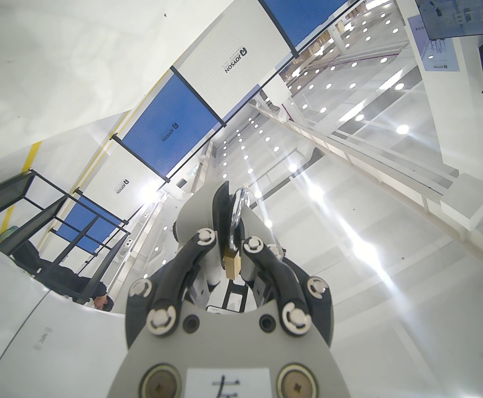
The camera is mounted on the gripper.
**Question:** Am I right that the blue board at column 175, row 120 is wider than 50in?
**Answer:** No

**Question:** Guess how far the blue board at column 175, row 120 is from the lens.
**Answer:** 311.0cm

